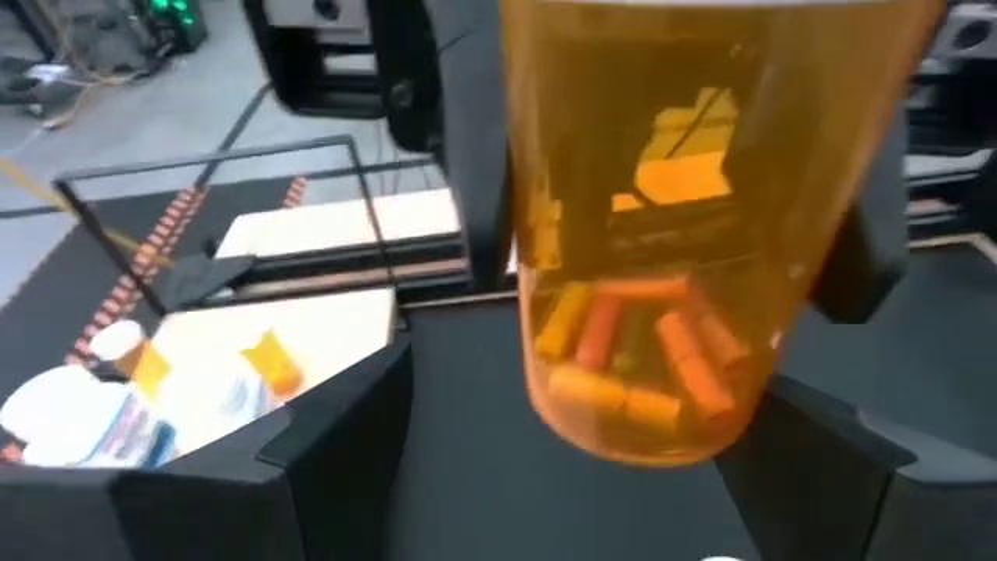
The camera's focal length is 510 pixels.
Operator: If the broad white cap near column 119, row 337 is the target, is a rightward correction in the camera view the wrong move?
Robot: yes
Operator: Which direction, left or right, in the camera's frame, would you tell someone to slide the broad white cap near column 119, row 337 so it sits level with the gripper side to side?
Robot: right
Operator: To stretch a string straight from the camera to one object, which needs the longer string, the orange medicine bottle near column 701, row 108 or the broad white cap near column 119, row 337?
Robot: the broad white cap
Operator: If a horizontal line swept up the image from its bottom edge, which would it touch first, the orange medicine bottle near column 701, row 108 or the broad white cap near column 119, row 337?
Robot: the broad white cap
